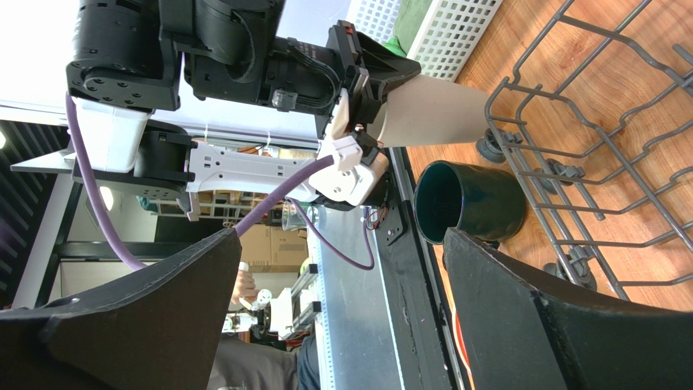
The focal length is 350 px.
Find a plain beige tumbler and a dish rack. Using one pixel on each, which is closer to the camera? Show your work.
Plain beige tumbler: at (431, 111), depth: about 35.3 cm
Dish rack: at (547, 203), depth: about 24.5 cm
Depths: 24.5 < 35.3
Closer to the camera: dish rack
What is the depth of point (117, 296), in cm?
7.5
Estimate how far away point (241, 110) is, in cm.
85.9
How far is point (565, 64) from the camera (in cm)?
33.0
